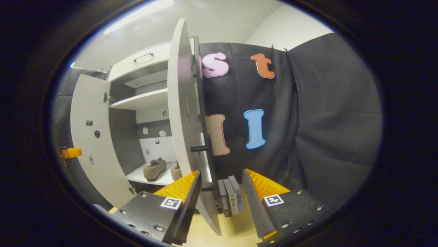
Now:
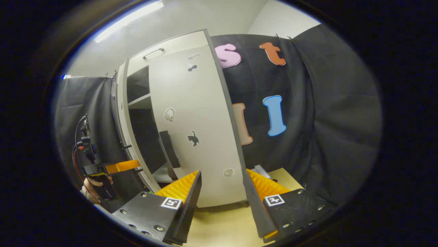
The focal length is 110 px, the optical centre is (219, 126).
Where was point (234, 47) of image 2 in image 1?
[224, 56]
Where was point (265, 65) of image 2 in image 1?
[252, 77]
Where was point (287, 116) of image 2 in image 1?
[268, 130]
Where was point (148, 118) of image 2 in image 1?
[130, 120]
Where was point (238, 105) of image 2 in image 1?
[218, 116]
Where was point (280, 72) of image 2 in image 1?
[267, 85]
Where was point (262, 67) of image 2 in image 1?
[248, 79]
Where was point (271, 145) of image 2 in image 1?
[248, 158]
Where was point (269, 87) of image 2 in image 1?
[252, 100]
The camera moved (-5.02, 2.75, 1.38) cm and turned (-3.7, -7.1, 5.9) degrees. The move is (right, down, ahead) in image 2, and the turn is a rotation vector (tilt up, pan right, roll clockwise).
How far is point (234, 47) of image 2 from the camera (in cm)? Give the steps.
Same point in image 1: (224, 56)
Lens distortion: too large to triangulate
Estimated depth: about 62.9 cm
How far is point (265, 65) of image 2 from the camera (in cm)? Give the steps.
Same point in image 1: (252, 77)
Lens distortion: too large to triangulate
Estimated depth: about 64.5 cm
